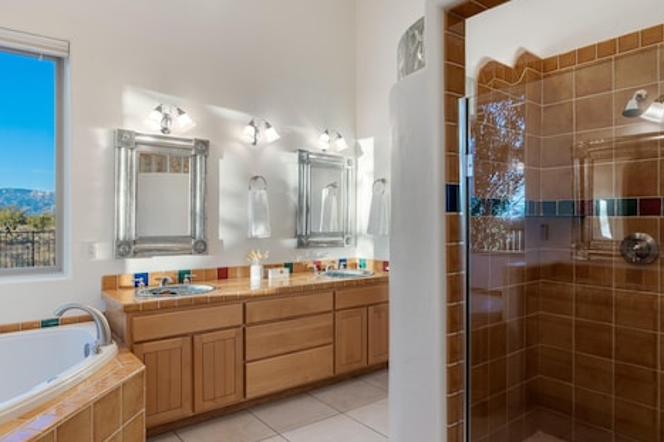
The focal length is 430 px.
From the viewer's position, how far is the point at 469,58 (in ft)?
5.75

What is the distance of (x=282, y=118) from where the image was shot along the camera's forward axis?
376 centimetres

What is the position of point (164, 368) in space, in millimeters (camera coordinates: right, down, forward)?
(-1011, 890, 2481)

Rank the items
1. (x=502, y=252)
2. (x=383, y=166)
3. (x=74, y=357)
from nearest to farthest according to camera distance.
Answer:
(x=502, y=252) → (x=74, y=357) → (x=383, y=166)

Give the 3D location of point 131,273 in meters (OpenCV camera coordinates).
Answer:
(-1.43, 0.38, 2.94)

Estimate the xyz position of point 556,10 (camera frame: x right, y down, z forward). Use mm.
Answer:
(1341, -1260, 2717)

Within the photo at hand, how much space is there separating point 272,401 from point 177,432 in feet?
2.35

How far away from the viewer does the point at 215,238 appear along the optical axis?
334cm

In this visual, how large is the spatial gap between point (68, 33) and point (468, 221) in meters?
2.77

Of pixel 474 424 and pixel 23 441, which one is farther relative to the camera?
pixel 474 424

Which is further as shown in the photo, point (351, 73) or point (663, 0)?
point (351, 73)

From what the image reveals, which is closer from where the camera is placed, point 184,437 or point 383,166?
point 184,437

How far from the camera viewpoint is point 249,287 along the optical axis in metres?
3.05

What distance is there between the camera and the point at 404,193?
5.58 ft

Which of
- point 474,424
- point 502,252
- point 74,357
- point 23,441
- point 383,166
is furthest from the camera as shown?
point 383,166

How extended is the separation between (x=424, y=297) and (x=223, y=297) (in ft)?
5.16

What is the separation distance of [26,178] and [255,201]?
1589 millimetres

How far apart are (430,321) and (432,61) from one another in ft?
3.05

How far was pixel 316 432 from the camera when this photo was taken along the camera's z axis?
262cm

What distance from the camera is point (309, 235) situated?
153 inches

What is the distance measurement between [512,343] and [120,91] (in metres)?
2.91

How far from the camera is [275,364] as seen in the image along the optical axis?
9.75ft

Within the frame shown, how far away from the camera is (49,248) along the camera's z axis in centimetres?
278
